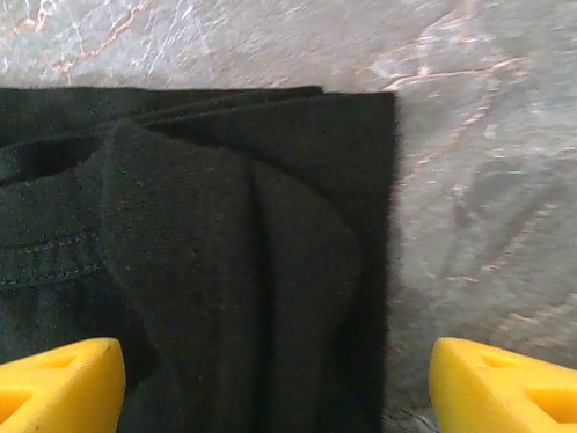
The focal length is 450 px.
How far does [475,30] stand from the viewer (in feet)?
0.32

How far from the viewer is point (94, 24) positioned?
148mm

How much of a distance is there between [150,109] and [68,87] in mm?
41

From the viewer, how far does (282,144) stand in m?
0.11

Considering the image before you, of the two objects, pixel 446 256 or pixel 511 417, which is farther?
pixel 446 256

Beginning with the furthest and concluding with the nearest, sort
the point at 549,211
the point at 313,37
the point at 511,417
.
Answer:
the point at 313,37, the point at 549,211, the point at 511,417

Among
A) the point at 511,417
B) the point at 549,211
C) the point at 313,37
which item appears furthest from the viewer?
the point at 313,37

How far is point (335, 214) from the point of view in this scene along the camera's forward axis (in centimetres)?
10.3

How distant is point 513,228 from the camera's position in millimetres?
95

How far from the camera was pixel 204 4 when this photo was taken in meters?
0.13

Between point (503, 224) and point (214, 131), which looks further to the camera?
point (214, 131)

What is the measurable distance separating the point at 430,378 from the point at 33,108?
0.501 ft

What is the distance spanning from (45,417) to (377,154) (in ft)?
0.27

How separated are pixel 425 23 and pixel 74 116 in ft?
0.37

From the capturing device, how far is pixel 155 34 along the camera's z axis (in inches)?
5.35

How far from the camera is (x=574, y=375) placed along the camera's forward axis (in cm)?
7.5

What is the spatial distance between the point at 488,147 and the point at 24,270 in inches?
4.90

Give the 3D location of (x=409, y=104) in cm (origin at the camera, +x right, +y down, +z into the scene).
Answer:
(2.8, -2.6, 10.4)

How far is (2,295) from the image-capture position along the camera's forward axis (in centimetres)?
12.8

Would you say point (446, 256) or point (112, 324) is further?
point (112, 324)

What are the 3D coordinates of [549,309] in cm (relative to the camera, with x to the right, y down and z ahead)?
(5.2, 1.8, 9.3)

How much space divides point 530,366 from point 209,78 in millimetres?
103

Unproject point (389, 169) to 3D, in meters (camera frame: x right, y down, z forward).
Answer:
(0.023, -0.011, 0.105)
